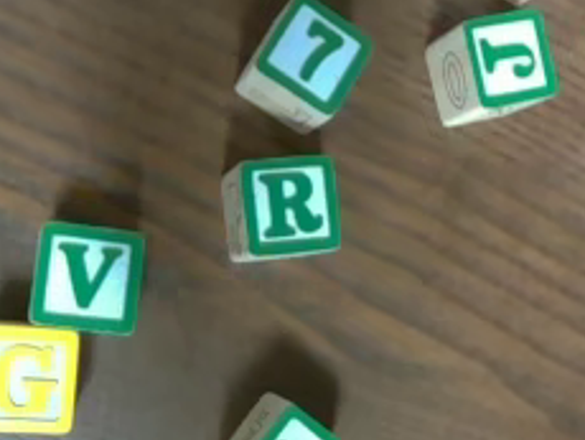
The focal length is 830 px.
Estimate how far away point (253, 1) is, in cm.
28.5
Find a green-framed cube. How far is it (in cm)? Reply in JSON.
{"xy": [92, 255], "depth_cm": 24.2}
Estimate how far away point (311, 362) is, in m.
0.289
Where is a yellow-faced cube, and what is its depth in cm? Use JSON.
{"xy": [24, 357], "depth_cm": 23.6}
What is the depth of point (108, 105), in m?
0.273
